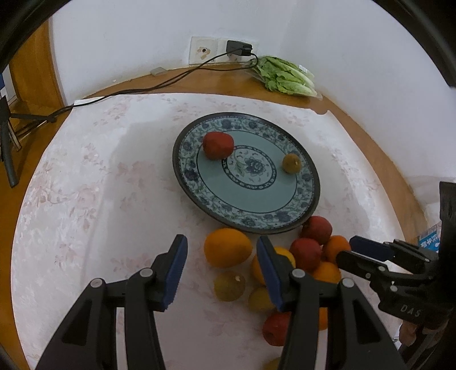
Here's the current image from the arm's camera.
<question>Looking from the camera, on which side of the red apple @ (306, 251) would you find the orange @ (227, 247), right or left?</question>
<answer>Left</answer>
<question>For someone standing behind the camera and facing the same way, is the red apple to their right or left of the orange @ (227, 247)?</question>
<answer>Right</answer>
<question>If a point cloud filter discards everything beyond a cutoff distance, which of the red apple or the wall socket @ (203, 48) could survive while the other is cut?</question>
<answer>The red apple</answer>
<question>If a flash went off at the camera, which object would its light reach first, the orange @ (227, 247) or the wall socket?</question>
<answer>The orange</answer>
